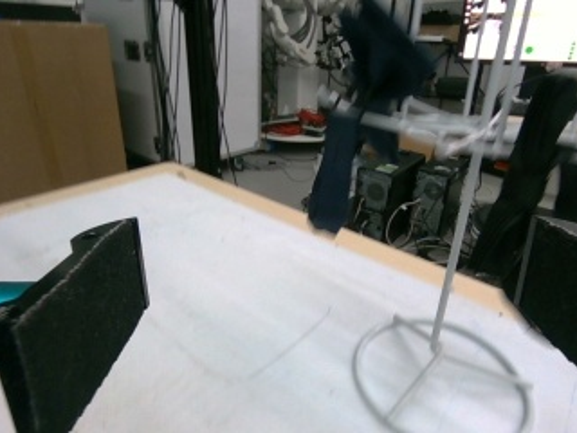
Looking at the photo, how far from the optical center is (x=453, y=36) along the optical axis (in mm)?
2793

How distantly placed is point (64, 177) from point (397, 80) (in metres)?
2.030

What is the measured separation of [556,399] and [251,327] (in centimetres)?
25.6

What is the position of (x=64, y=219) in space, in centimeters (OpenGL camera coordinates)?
(-32.2, -0.4, -56.0)

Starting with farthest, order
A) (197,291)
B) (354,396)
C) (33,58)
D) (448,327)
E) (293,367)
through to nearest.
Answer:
1. (33,58)
2. (197,291)
3. (448,327)
4. (293,367)
5. (354,396)

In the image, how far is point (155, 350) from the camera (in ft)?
1.117

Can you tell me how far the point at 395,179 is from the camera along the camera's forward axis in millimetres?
1645

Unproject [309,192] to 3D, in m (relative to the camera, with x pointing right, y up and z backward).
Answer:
(0.125, 0.147, -2.370)

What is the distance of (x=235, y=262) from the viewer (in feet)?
1.536

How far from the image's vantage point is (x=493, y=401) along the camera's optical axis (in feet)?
0.988

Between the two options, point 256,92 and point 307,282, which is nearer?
point 307,282

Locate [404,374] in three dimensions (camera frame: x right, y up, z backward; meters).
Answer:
(0.096, -0.130, -0.323)

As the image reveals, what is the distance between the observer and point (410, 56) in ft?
0.565

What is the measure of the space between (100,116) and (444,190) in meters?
1.660

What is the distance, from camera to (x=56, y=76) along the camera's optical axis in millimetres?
1721

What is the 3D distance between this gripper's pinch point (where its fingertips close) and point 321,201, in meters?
0.105

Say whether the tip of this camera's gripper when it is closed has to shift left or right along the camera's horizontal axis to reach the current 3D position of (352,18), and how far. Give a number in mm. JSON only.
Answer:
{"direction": "right", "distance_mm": 20}

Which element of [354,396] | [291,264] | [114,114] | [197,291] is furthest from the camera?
[114,114]

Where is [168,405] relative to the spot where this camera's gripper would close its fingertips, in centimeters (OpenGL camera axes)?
(-9.9, -13.5, -18.0)

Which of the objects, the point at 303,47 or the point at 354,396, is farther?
the point at 303,47

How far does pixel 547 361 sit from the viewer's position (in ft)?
1.110

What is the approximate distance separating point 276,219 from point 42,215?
1.124 feet

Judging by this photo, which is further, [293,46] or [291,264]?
[293,46]

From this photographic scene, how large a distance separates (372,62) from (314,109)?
317.6cm

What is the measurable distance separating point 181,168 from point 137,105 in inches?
67.02

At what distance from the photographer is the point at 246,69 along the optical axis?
252.1 cm

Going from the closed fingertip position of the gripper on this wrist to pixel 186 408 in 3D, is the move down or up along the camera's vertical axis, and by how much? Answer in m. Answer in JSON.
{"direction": "down", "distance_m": 0.136}
